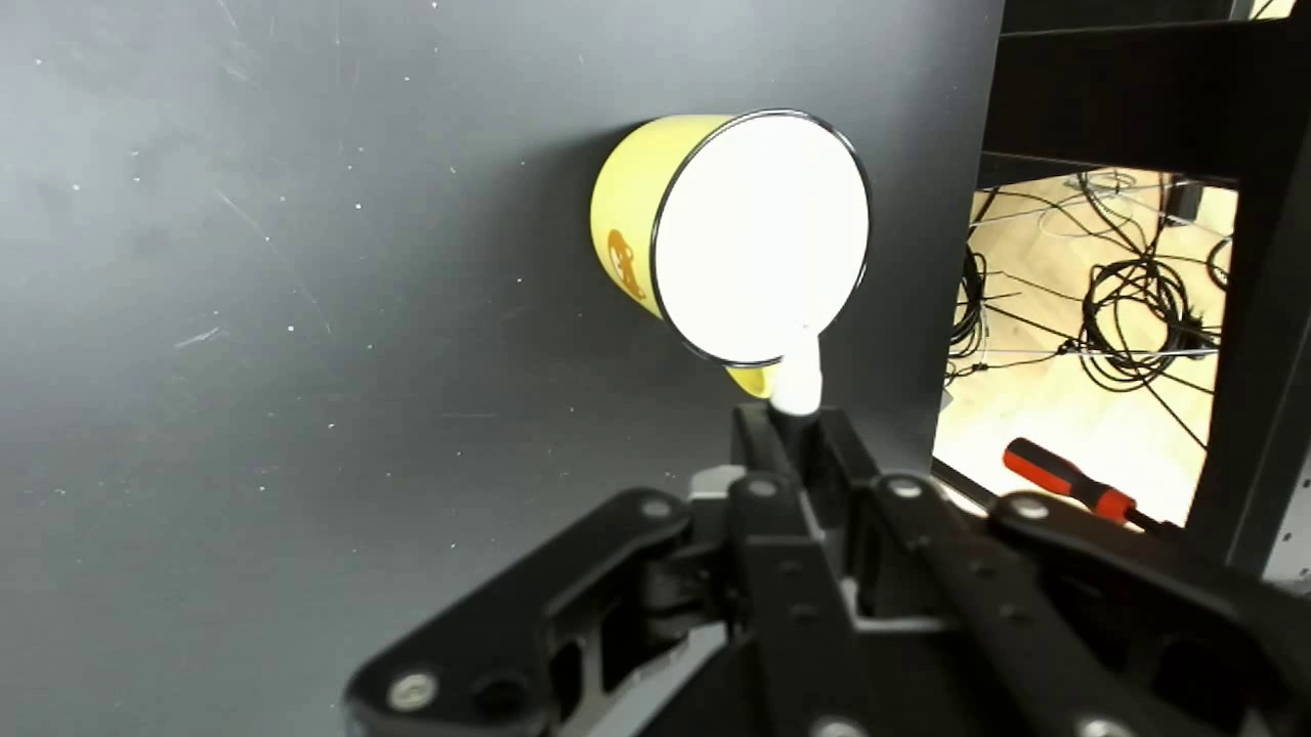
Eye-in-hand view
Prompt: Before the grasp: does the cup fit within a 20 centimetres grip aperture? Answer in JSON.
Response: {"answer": true}

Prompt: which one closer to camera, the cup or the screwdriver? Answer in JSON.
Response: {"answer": "cup"}

